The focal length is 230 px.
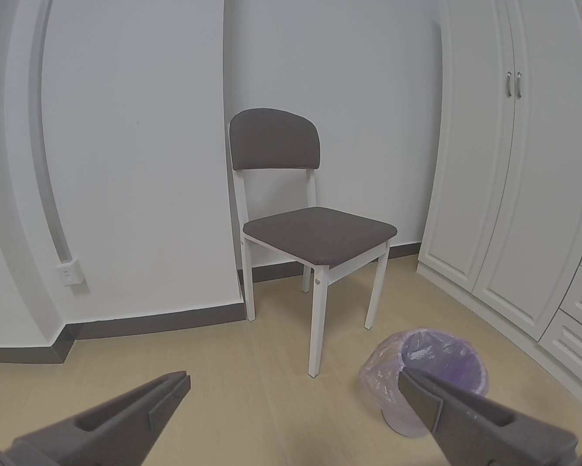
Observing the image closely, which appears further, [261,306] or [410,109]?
[410,109]

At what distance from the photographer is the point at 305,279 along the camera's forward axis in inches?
42.88

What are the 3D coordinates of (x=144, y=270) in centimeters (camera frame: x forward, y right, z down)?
(71.9, -52.7, 12.2)

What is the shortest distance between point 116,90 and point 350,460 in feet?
3.996

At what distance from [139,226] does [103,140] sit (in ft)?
0.992

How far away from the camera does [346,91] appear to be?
1023 millimetres

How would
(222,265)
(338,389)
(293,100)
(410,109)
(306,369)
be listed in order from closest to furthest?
1. (338,389)
2. (306,369)
3. (222,265)
4. (293,100)
5. (410,109)

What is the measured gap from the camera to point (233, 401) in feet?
1.782

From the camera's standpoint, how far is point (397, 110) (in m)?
1.140

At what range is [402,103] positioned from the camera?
113.2 centimetres

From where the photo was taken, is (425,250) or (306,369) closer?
(306,369)

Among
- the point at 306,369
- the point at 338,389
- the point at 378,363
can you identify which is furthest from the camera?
the point at 306,369

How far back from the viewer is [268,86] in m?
0.914

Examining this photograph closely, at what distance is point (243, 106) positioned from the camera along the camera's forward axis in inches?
35.90

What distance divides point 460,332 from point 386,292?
0.418m

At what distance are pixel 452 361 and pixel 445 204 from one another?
86.5cm

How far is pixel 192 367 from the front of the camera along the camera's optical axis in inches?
25.61

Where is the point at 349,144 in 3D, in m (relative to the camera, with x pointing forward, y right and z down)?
(1.120, 0.296, -0.455)

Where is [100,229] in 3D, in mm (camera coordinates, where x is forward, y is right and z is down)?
(632, -645, -32)

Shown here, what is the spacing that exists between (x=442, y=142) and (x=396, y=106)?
1.060ft

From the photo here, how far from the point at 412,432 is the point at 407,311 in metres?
0.612

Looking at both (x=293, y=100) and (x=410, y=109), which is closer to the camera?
(x=293, y=100)

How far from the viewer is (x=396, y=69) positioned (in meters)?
1.053
